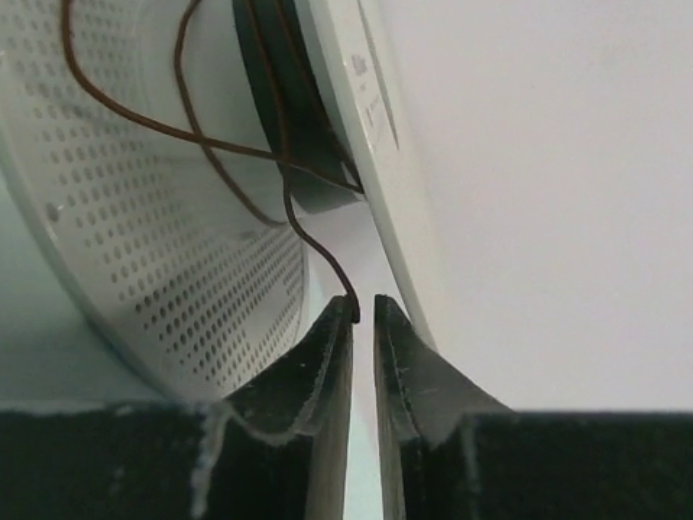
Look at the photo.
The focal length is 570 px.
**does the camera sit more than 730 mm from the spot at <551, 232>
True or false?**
false

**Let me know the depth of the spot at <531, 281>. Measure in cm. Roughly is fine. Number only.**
30

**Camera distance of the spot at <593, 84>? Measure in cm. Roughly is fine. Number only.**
27

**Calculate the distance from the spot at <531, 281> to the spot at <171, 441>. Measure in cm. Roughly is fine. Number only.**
29

